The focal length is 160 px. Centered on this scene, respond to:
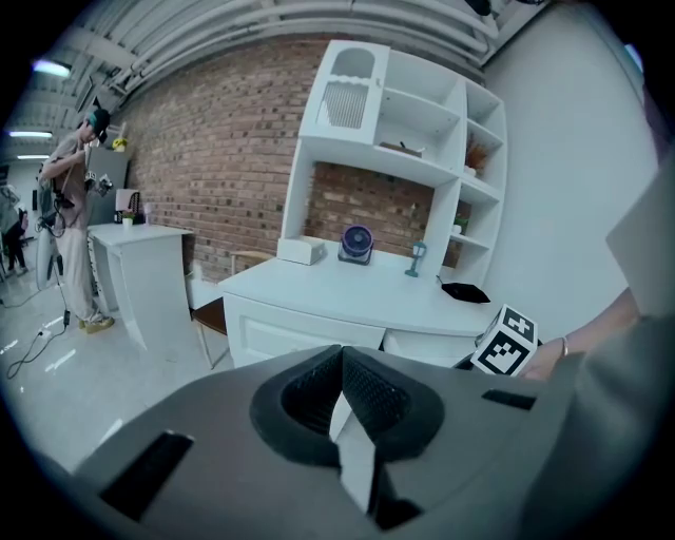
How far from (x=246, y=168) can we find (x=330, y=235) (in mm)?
706

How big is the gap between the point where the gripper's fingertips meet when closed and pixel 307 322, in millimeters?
242

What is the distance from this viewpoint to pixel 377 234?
929 millimetres

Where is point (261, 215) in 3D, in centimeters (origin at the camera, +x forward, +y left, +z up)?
(91.3, 49.5, 33.2)

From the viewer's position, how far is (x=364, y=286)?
508 millimetres

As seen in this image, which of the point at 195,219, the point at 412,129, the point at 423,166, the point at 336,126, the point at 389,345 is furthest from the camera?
the point at 195,219

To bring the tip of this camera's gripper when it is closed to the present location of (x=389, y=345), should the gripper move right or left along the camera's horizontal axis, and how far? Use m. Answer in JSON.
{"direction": "right", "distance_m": 0.103}

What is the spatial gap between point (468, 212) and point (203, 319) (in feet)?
5.17

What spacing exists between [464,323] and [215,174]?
1.51 meters

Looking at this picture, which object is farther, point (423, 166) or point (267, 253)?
point (267, 253)

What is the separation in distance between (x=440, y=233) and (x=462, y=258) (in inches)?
12.23

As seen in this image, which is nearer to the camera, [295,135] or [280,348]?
[280,348]

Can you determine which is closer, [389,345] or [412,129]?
[389,345]

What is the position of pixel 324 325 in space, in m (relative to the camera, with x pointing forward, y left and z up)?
(0.330, 0.034, -0.122)

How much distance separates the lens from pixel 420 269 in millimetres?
819

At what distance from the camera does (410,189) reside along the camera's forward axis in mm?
850

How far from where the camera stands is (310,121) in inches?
19.65

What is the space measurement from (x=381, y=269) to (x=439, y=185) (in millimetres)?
557

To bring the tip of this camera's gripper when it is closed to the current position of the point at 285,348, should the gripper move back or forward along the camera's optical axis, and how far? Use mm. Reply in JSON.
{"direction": "forward", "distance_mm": 243}

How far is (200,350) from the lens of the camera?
812mm

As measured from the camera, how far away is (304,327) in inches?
13.18

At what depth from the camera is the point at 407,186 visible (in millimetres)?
845

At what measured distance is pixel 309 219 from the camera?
0.91 m

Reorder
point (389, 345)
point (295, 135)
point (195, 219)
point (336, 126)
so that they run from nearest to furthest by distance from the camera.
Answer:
point (389, 345) < point (336, 126) < point (295, 135) < point (195, 219)

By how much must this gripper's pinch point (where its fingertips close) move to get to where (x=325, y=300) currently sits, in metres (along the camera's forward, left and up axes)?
(0.256, 0.042, -0.020)

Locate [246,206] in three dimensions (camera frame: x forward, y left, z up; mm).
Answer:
(896, 598, 399)

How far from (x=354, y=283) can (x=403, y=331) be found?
21.5 centimetres
